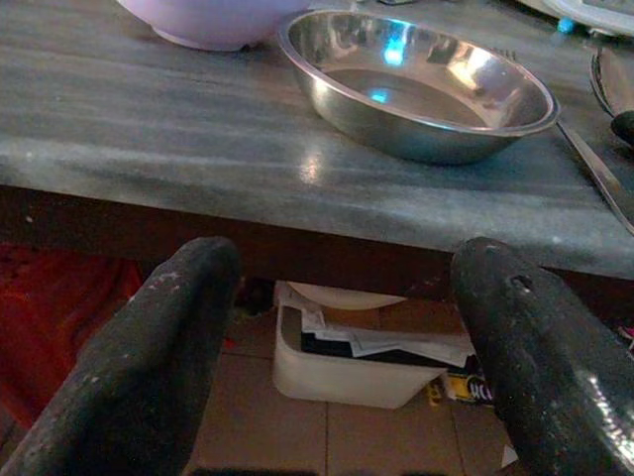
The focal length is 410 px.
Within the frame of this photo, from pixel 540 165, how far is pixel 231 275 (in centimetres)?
18.9

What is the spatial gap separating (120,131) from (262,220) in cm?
6.9

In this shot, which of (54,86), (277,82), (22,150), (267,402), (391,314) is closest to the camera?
(22,150)

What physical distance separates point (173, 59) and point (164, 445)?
21.0 cm

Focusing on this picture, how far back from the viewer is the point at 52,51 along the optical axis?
7.92 inches

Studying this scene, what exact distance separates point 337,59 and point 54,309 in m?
0.370

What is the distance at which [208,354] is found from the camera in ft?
0.255

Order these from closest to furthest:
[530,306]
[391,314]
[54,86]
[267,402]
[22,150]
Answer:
[530,306] < [22,150] < [54,86] < [391,314] < [267,402]

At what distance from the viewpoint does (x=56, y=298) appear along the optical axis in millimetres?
401

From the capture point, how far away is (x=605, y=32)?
0.470 meters

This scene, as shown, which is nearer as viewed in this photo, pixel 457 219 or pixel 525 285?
pixel 525 285

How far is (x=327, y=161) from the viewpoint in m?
0.176

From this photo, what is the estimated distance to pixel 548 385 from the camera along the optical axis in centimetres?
6.1

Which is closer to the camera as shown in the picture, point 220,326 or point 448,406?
point 220,326

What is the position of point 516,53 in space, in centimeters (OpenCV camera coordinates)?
(18.0, -17.2, 36.8)

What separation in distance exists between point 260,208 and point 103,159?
0.061 m

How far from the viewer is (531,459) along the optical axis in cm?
6.4

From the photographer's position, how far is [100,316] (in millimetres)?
473

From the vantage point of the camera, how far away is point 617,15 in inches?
17.93

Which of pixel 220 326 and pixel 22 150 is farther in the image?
pixel 22 150

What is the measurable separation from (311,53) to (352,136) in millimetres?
66

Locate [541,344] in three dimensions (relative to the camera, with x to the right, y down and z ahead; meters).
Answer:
(0.035, 0.017, 0.064)

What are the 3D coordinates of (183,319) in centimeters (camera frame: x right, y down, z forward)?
(-2.3, 1.3, 6.6)
